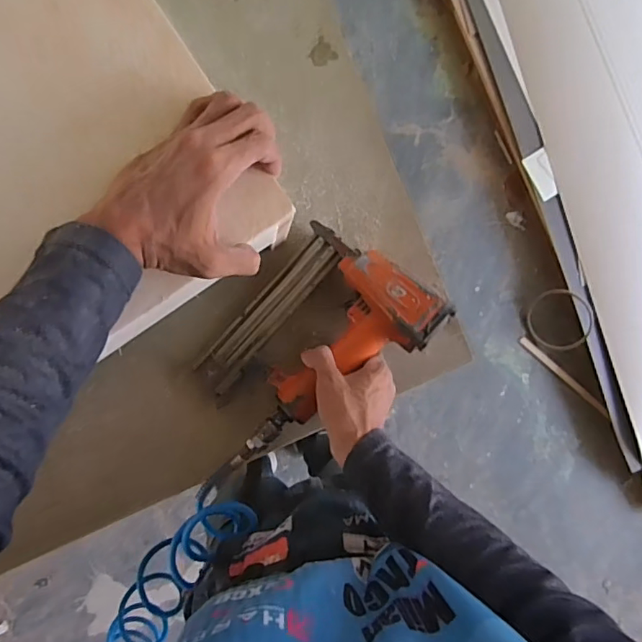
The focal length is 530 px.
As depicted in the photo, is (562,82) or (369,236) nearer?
(369,236)

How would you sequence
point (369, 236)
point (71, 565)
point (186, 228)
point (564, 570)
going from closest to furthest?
point (186, 228) → point (369, 236) → point (71, 565) → point (564, 570)

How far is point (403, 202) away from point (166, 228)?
30.7cm

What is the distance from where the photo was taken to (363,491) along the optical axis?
1.579ft

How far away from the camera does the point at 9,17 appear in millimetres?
390

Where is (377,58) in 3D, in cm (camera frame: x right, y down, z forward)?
(14.2, -67.0, 137.6)

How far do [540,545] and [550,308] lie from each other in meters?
0.655

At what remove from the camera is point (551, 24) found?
1.325 meters

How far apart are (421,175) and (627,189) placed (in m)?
0.530

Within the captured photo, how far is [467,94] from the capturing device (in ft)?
4.550

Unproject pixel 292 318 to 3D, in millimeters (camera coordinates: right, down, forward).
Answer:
(-31, -2, 562)

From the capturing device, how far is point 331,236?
0.554 meters

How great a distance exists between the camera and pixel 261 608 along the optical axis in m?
0.352

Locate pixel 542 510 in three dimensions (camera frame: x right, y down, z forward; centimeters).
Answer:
(61.3, 52.5, 144.9)

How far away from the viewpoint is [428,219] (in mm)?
1391

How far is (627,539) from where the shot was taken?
1.430 metres

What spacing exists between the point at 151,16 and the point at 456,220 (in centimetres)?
112.2

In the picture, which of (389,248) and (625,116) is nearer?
(389,248)

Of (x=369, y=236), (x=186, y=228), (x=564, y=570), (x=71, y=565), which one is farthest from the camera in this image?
(x=564, y=570)

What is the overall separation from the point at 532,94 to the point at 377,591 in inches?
54.08

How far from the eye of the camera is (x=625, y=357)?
1.512 meters

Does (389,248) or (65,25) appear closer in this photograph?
(65,25)

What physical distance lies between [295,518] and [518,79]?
4.075 ft
